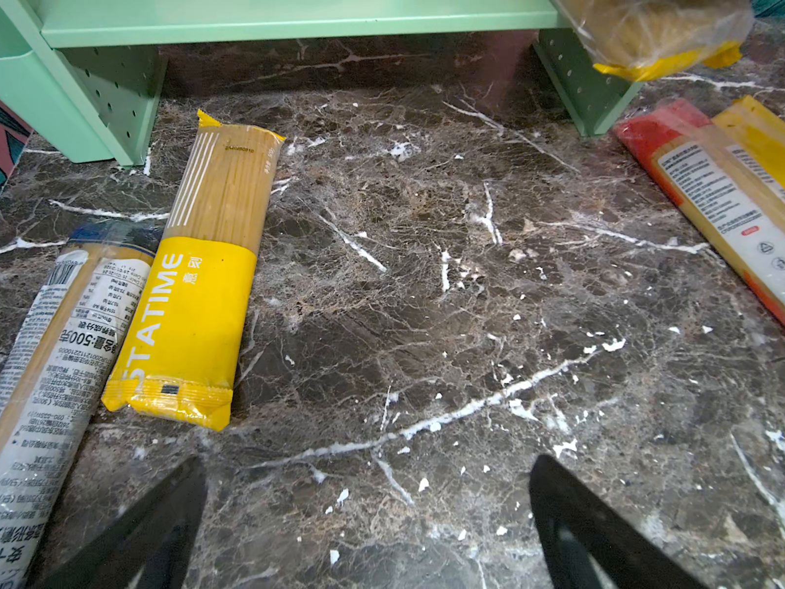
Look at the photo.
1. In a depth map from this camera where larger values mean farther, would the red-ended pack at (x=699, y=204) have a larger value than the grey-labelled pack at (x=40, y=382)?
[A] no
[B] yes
B
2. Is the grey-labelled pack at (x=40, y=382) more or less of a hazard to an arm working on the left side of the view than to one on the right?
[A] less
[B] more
B
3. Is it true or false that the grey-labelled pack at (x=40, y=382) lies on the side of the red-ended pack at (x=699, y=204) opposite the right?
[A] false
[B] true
B
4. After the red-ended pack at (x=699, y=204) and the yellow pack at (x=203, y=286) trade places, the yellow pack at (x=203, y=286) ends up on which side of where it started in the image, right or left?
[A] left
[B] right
B
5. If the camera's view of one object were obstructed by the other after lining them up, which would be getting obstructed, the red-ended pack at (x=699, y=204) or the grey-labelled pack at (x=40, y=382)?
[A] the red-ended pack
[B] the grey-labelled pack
A
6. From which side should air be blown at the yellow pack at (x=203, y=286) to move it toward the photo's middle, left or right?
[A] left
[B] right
A
